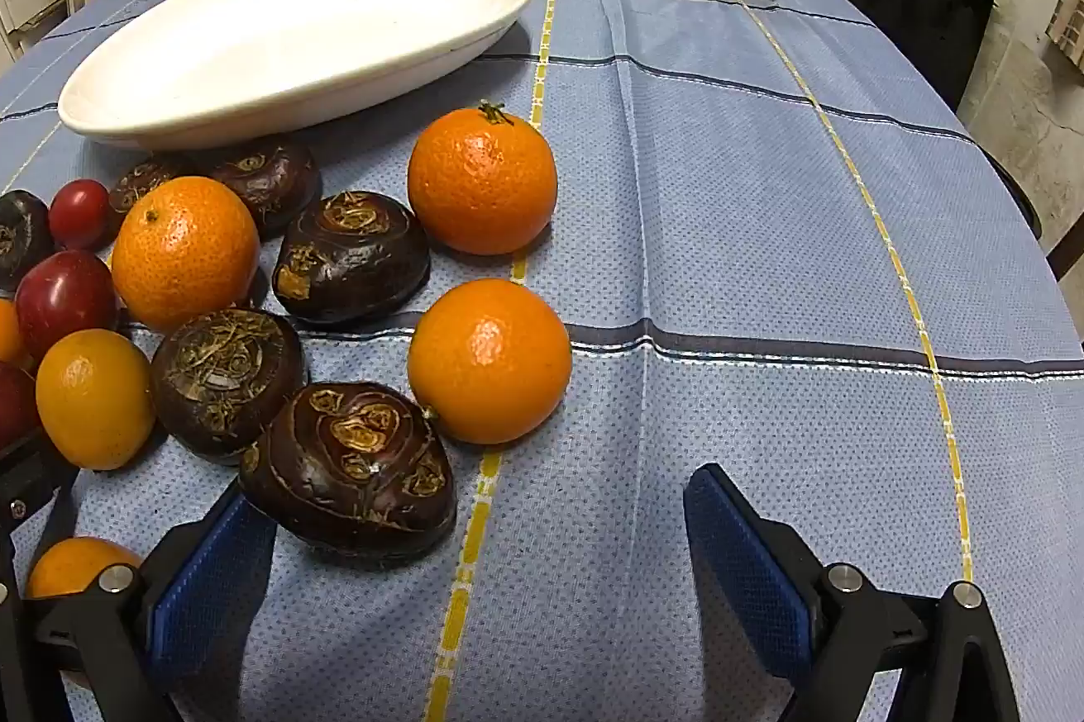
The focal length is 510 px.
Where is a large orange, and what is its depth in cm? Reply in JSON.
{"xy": [479, 169], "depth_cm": 13.0}
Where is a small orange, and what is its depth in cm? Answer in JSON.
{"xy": [489, 352], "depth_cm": 10.1}
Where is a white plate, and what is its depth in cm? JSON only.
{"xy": [305, 39], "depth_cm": 24.0}
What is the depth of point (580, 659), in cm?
9.1
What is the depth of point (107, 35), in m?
0.329
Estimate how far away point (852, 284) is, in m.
0.148
